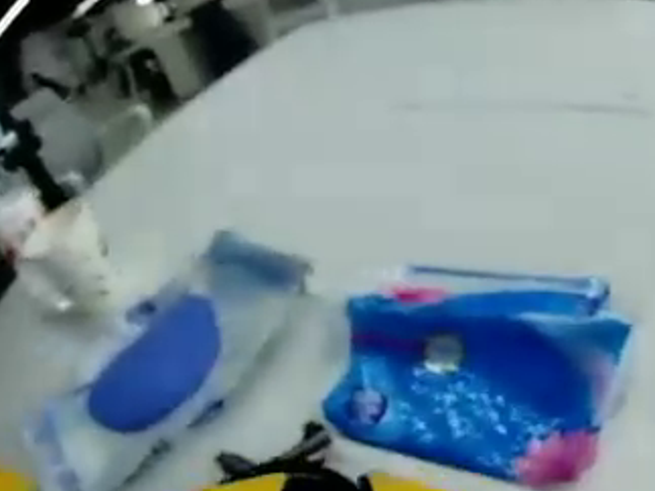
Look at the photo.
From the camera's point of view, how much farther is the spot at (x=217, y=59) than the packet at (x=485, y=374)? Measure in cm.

roughly 312.0cm

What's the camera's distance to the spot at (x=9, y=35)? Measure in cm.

roughly 303.7cm

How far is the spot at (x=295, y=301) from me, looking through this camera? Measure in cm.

roughly 26.8cm

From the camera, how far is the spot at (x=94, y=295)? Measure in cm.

roughly 31.0cm

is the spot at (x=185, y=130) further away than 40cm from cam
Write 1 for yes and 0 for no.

1

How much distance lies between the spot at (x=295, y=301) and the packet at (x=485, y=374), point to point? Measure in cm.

roughly 13.0cm

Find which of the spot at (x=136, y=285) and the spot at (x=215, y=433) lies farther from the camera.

the spot at (x=136, y=285)

